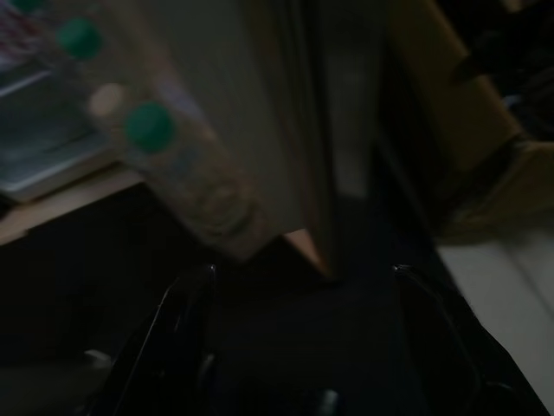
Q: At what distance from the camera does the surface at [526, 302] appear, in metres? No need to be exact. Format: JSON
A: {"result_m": 0.59}
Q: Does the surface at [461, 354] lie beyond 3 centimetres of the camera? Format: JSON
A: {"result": true}
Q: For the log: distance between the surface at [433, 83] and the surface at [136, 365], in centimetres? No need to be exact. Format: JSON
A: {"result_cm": 48}
